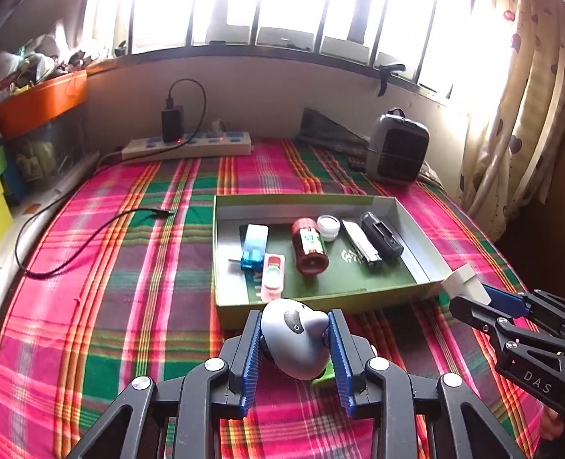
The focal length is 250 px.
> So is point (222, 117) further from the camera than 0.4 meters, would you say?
yes
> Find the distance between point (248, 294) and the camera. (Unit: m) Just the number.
0.21
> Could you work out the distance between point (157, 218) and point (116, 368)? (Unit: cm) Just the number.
19
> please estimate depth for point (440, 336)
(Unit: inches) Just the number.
8
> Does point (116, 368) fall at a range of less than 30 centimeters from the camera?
yes
